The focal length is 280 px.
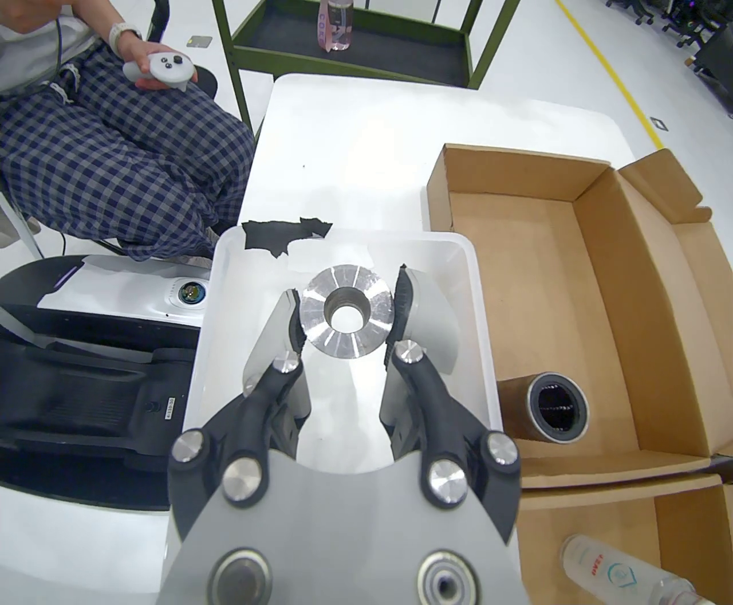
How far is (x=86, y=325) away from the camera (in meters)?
0.506

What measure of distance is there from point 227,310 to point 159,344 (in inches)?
19.19

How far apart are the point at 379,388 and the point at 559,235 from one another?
29.6 centimetres

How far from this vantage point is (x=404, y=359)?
0.087m

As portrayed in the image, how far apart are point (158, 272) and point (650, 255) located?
74.3 centimetres

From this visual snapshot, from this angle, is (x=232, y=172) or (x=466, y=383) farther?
(x=232, y=172)

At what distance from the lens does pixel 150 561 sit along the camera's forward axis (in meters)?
0.363

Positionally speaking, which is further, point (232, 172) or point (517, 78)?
point (517, 78)

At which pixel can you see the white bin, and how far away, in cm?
(224,298), 19.9 cm

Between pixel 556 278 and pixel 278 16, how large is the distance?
109.6 cm

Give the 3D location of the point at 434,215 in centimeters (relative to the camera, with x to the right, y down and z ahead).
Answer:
(8.7, -8.4, 31.0)

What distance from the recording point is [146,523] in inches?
14.97

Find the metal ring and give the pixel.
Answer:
(328, 340)

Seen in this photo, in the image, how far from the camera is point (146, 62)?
39.5 cm

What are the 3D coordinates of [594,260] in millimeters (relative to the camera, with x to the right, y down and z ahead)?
(290, -34, 317)

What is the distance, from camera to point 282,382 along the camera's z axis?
83mm

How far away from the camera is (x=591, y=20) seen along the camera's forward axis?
1.996 m

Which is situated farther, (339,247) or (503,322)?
(503,322)

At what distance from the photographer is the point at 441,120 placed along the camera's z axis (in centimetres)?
40.4
